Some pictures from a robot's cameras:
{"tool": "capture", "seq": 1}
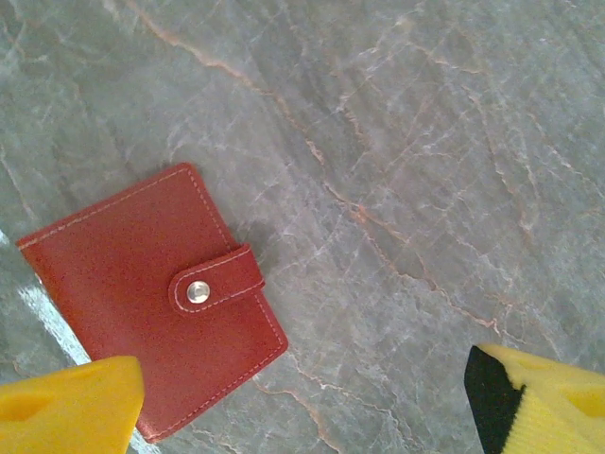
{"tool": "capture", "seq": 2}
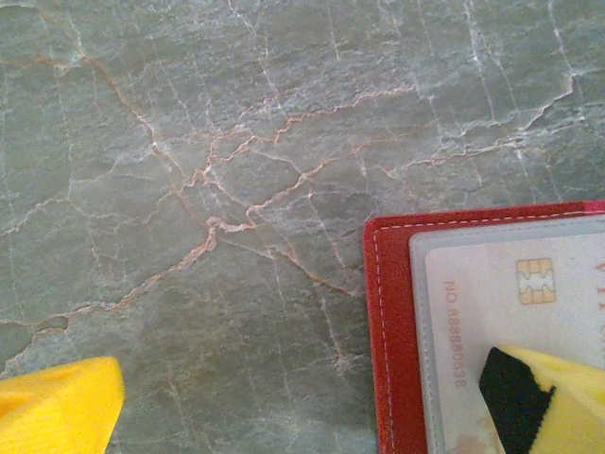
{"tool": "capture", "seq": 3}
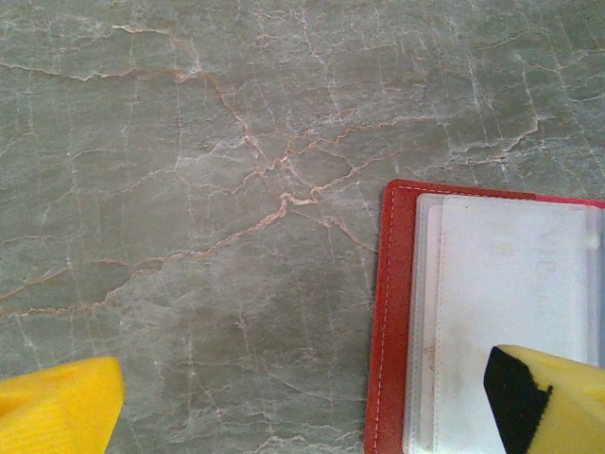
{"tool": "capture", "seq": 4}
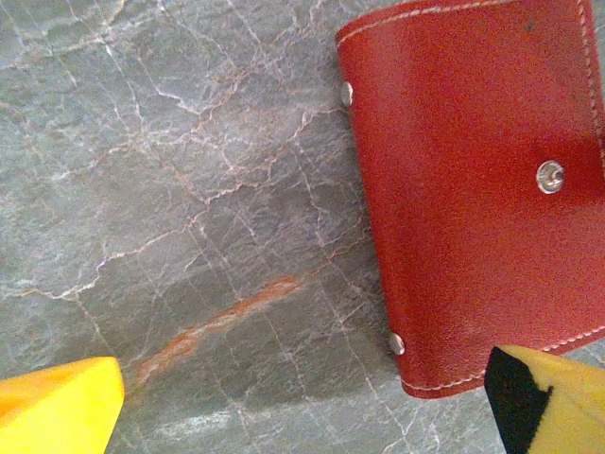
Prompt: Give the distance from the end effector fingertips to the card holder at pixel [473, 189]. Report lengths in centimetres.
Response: 6.5 cm.

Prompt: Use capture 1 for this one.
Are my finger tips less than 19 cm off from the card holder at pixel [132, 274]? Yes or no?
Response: Yes.

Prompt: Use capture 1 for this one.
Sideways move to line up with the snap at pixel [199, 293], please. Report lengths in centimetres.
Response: Left by 4.4 cm.

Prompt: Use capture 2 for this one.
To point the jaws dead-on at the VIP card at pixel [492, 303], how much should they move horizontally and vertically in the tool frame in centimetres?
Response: Right by 4.8 cm, up by 1.4 cm.

